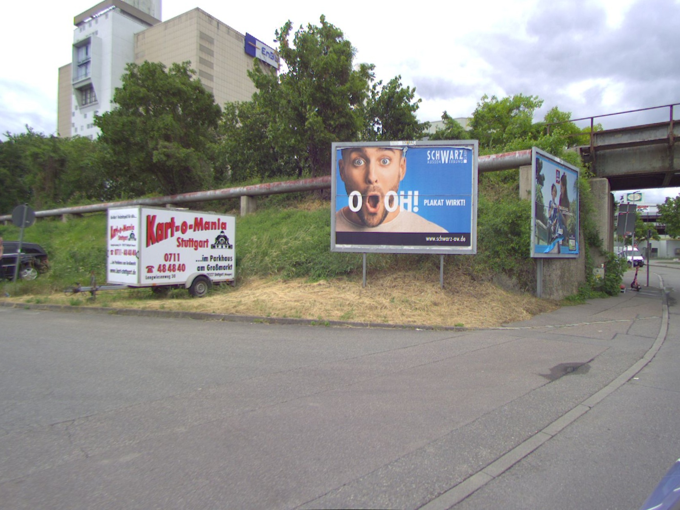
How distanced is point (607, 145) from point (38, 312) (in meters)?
18.8

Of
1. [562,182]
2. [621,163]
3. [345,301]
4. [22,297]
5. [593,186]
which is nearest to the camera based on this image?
[345,301]

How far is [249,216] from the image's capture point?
1967 cm

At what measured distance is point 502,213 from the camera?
11.6 meters

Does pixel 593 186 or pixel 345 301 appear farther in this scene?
pixel 593 186

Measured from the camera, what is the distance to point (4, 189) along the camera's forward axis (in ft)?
147

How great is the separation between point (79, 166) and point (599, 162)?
58226 mm

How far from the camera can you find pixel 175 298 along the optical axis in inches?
434

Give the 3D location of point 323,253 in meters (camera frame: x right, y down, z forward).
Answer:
(-0.49, -0.05, 12.76)

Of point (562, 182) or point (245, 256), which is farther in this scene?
point (245, 256)

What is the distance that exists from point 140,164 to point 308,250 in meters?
17.3

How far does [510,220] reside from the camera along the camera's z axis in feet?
39.5

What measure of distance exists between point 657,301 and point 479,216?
758cm

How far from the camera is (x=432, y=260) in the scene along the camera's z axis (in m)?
11.7

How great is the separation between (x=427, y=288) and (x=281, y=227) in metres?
7.30

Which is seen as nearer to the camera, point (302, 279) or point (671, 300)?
point (302, 279)

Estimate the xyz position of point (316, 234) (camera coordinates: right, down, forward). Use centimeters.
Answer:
(-73, -63, 1345)

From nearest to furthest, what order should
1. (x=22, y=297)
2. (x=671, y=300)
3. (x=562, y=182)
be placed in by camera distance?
(x=22, y=297) → (x=562, y=182) → (x=671, y=300)

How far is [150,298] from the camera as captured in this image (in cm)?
1082

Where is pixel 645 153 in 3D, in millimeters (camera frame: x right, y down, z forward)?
(11520, -3694, 15513)

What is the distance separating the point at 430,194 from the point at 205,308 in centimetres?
610

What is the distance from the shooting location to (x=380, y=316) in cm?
886

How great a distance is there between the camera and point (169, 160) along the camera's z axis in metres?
24.4
